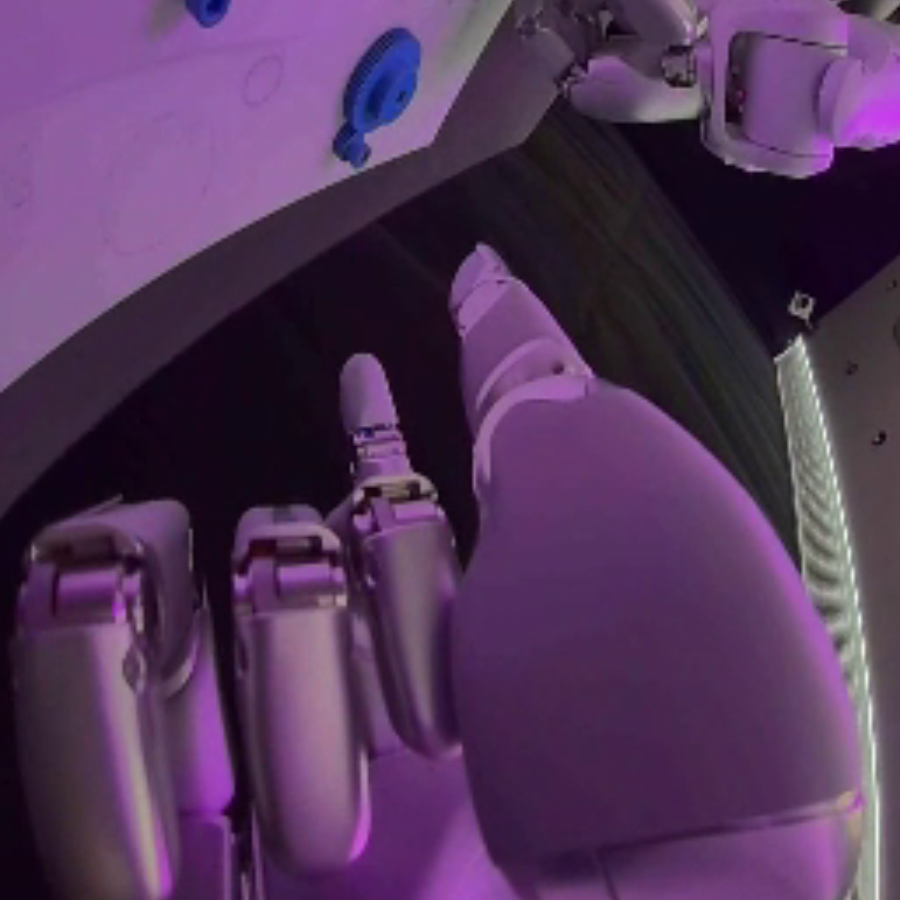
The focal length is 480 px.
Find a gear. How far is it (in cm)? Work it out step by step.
Location: (383, 89)
Edge pixels: (355, 124), (411, 40)
Apparent size = sqrt((411 - 355)^2 + (124 - 40)^2) = 101 px
True size: about 5.6 cm
Distance = focal length * true size / apparent size = 480 * 5.6 / 101 = 26.6 cm
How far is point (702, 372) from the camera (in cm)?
178.0
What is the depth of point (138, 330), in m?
0.24
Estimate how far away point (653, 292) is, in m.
1.69
